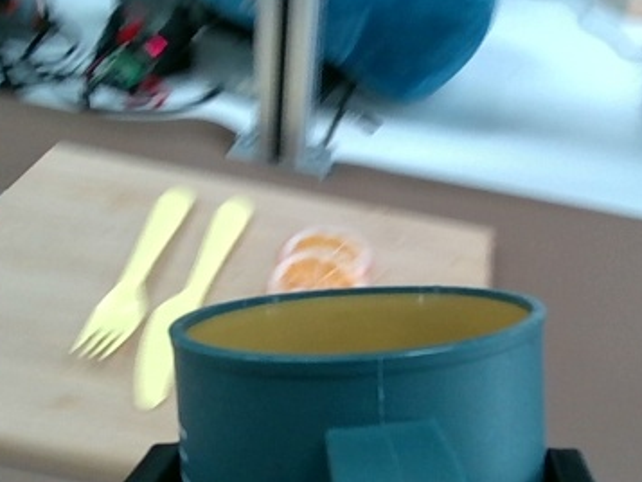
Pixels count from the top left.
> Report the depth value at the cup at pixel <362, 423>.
Judging by eye, the cup at pixel <362, 423> is 0.107 m from the camera.
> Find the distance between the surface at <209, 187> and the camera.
Seen from the camera, the surface at <209, 187> lies at a depth of 0.512 m.
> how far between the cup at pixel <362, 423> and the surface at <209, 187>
The 3D distance between the cup at pixel <362, 423> and the surface at <209, 187> comes to 0.419 m.
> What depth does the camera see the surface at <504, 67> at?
The camera sees the surface at <504, 67> at a depth of 0.790 m.
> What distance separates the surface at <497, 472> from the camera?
From the viewpoint of this photo, the surface at <497, 472> is 0.115 m away.
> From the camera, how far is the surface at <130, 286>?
The picture puts the surface at <130, 286> at a depth of 0.417 m.
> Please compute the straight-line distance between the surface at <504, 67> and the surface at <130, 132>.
The surface at <504, 67> and the surface at <130, 132> sit about 0.432 m from each other.
